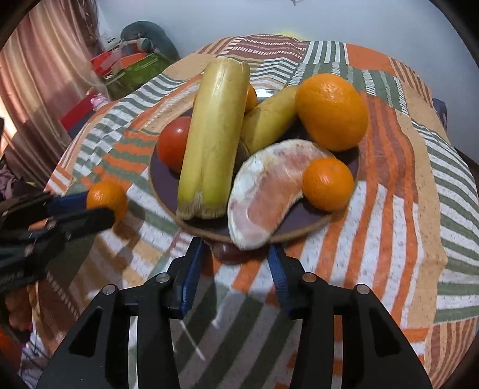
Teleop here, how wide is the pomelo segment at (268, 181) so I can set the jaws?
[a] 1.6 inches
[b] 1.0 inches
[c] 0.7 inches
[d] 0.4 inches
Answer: [a] 1.6 inches
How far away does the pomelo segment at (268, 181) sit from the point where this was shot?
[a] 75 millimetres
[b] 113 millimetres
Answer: [b] 113 millimetres
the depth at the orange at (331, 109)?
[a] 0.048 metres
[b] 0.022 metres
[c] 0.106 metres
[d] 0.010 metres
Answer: [c] 0.106 metres
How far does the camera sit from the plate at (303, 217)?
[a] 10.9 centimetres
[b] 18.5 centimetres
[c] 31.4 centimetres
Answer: [a] 10.9 centimetres
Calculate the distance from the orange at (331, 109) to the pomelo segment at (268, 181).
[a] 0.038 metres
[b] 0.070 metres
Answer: [b] 0.070 metres
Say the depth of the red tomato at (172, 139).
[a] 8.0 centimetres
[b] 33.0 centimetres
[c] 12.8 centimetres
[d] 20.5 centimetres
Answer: [c] 12.8 centimetres
